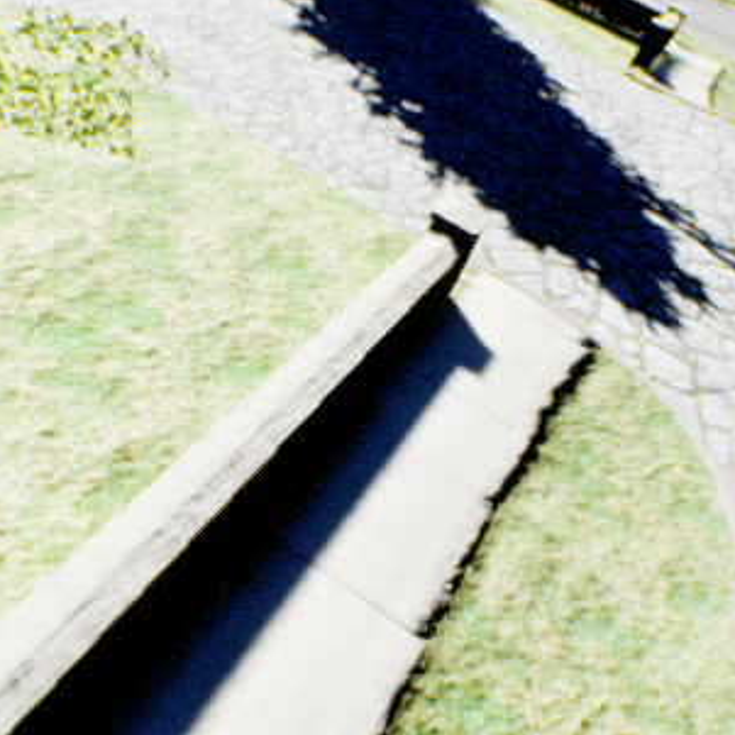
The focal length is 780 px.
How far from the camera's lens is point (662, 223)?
35.4 ft

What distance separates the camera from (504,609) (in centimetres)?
507

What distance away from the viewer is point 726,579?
5.98 meters

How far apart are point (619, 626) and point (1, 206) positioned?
19.0 ft

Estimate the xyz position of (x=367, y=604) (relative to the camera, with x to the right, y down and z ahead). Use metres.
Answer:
(-0.01, 1.44, 4.75)

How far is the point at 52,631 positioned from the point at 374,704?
1878mm

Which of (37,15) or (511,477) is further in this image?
(37,15)

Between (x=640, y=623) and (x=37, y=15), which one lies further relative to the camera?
(x=37, y=15)

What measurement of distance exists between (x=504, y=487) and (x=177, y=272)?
3232 mm

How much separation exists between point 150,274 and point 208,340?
868mm

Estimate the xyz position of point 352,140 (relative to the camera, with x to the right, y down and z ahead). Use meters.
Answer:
(-0.20, -2.81, 9.63)

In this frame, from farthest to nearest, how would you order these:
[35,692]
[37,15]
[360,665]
1. [37,15]
2. [360,665]
3. [35,692]

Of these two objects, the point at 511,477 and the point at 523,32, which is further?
the point at 523,32

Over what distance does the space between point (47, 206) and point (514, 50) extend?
10.9 m

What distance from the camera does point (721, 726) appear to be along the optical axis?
4.98 m

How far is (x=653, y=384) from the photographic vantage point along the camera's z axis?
765cm

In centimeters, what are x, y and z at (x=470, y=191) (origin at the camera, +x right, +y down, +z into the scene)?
(125, -218, 967)

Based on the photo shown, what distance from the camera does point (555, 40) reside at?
53.6 ft

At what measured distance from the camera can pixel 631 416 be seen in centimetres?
713

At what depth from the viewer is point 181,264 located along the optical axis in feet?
22.0

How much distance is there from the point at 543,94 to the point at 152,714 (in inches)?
482

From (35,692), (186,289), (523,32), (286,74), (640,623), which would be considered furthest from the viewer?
(523,32)

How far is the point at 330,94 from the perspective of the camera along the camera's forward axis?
10.5m
